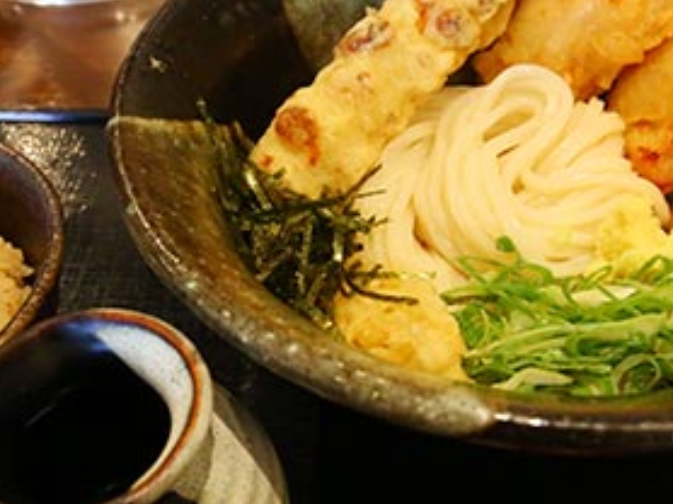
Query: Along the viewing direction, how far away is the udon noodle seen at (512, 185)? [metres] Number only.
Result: 0.314
